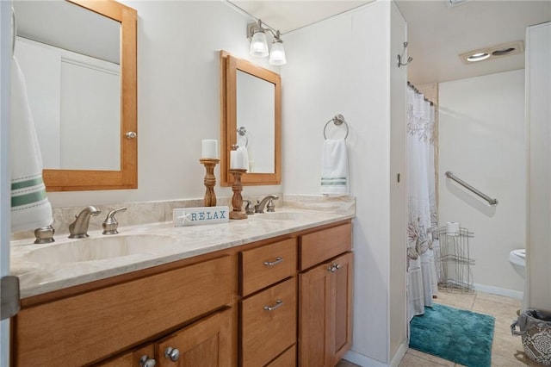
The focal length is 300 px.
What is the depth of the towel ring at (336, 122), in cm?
192.1
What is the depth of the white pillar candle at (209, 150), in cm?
150.7
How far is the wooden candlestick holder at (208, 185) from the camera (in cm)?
154.4
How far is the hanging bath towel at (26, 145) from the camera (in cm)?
56.2
